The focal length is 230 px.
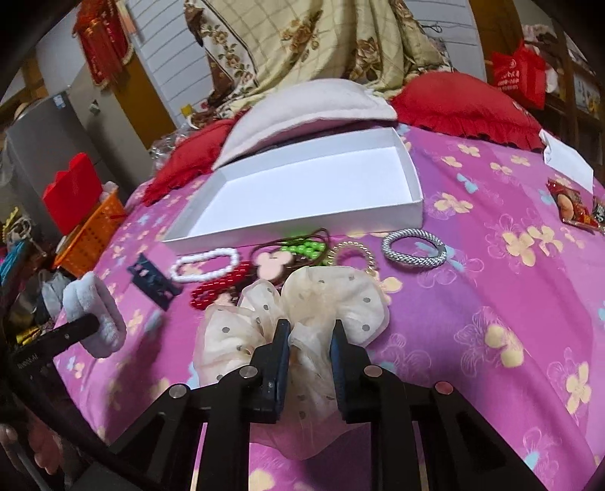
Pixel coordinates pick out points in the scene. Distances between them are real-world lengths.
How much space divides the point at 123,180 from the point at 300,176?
1769 millimetres

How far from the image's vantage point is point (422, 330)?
14.2cm

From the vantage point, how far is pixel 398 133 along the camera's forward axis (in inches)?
13.31

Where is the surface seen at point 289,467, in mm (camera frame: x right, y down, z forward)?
(-10, 128, 109)

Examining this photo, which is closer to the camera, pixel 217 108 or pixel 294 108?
pixel 294 108

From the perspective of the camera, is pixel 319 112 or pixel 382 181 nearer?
pixel 382 181

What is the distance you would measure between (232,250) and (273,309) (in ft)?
0.469

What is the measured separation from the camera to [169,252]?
33.0 centimetres

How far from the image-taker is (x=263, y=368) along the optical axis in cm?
8.3

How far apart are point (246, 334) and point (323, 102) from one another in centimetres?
45.9

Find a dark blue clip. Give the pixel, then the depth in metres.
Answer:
(152, 281), 0.228 metres

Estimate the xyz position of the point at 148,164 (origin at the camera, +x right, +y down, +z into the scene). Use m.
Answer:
(-1.116, -0.741, 1.268)

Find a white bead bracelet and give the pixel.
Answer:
(204, 262)

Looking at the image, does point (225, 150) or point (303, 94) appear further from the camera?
point (225, 150)

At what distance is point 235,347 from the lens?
0.116 meters

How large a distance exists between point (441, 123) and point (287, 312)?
43.0 cm

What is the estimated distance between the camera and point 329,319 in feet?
0.397

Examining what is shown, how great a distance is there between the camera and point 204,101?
950 millimetres

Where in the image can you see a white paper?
(567,159)

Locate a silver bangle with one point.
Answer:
(414, 247)

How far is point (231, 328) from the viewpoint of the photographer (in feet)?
0.412

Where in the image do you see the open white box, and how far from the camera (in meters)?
(302, 223), 0.211 meters

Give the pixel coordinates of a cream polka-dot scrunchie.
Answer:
[321,298]
